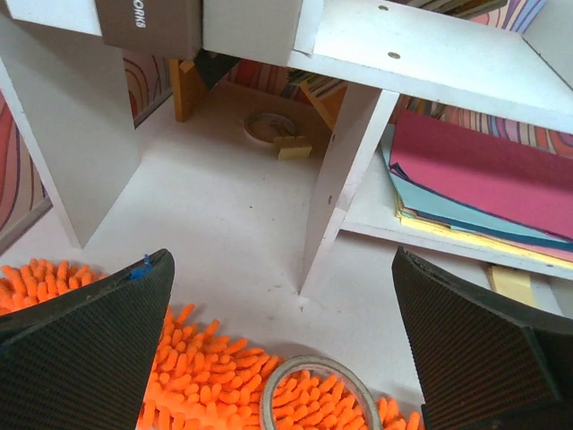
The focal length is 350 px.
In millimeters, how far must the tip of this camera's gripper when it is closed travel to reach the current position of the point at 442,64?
166

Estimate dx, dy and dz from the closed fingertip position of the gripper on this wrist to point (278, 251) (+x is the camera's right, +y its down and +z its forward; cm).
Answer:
(-0.7, 2.5, 26.1)

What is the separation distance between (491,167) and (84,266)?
41.6cm

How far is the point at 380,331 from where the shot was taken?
0.362m

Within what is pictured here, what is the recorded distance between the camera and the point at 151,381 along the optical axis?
25.9cm

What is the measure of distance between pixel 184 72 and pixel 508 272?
50.4 centimetres

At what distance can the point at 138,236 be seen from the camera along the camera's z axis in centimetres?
39.2

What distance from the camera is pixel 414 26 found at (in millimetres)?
264

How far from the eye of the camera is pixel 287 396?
0.269m

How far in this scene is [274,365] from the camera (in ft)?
0.944

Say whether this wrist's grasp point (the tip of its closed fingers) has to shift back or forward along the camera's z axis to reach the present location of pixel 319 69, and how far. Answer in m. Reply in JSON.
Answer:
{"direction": "forward", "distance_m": 0.050}

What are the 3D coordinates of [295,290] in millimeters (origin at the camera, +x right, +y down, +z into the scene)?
(10, 82, 379)

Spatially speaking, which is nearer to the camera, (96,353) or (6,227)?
(96,353)

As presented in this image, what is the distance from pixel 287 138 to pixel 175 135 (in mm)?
167

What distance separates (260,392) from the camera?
0.886ft

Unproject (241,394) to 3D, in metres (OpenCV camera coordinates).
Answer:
(-0.034, 0.134, 0.261)

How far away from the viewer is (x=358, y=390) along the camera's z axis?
28.2 cm

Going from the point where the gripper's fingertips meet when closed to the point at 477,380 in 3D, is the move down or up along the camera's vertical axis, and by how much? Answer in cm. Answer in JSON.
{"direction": "down", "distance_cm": 2.2}

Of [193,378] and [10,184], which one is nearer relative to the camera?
[193,378]

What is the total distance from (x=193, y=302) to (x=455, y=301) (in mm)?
297

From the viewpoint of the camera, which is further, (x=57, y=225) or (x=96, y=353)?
(x=57, y=225)

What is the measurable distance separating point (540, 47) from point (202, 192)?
14.59 inches

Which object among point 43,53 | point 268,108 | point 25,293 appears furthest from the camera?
point 268,108

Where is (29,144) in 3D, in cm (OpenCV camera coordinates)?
(-19.6, -5.3, 26.5)

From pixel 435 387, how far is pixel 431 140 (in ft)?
1.054

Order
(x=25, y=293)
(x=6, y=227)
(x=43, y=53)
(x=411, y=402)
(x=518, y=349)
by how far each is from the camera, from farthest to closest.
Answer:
(x=6, y=227), (x=411, y=402), (x=25, y=293), (x=43, y=53), (x=518, y=349)

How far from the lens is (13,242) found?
363 mm
